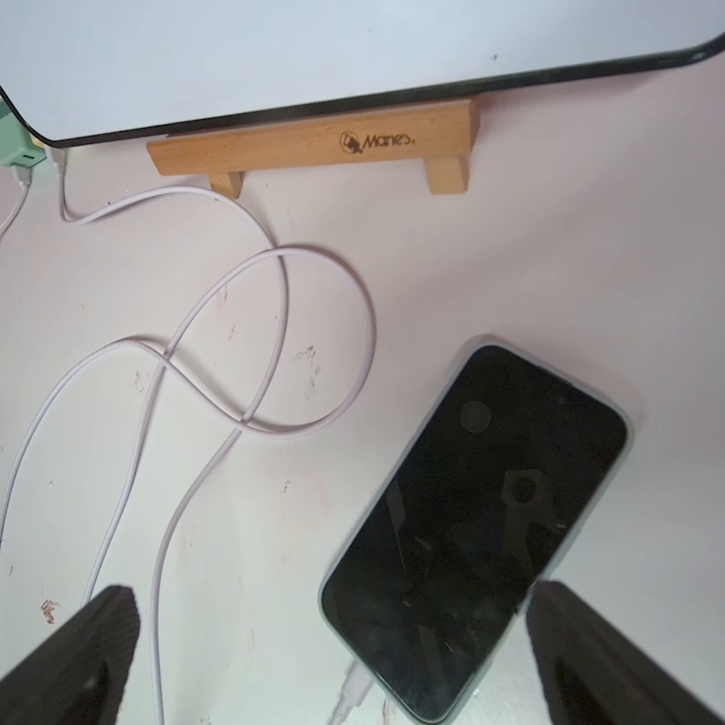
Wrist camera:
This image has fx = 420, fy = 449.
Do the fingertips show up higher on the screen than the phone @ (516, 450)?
No

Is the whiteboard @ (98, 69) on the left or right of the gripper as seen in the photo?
Left

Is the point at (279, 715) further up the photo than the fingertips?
No

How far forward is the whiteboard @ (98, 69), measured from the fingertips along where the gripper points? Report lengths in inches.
9.5in

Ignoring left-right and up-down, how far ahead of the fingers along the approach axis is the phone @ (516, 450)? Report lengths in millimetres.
89mm

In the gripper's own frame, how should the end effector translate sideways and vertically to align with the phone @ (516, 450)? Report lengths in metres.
0.082m to the right and 0.024m down

